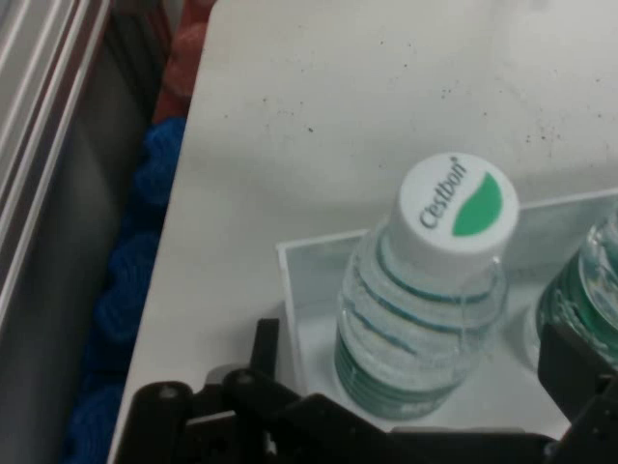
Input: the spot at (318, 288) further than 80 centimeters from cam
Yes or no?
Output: no
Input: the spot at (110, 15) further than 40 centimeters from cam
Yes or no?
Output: yes
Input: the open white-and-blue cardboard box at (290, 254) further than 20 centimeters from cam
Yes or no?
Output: yes
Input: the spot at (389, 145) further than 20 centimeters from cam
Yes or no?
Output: yes
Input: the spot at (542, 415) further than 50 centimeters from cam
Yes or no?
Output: no
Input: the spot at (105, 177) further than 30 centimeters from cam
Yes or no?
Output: yes
